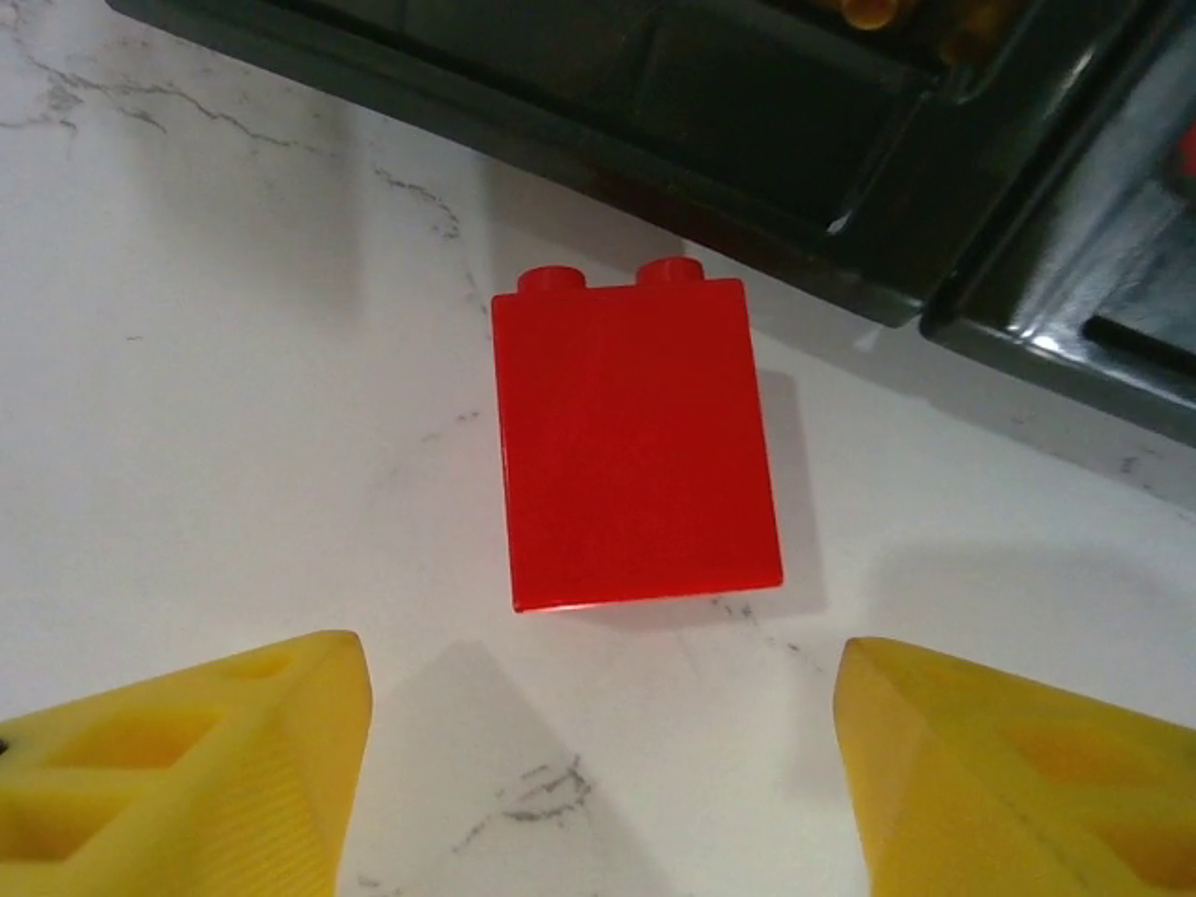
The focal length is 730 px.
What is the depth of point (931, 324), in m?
0.094
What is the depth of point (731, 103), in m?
0.086
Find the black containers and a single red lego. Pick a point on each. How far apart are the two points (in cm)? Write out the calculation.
Black containers: at (748, 114), depth ~ 8.6 cm
Single red lego: at (636, 449), depth ~ 8.7 cm
Gap across the image ~ 4.2 cm
Depth gap = 8.7 - 8.6 = 0.1 cm
Total distance = sqrt(gap across the image**2 + depth gap**2) = sqrt(4.2**2 + 0.1**2) = 4.2 cm
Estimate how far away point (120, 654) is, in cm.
10.9
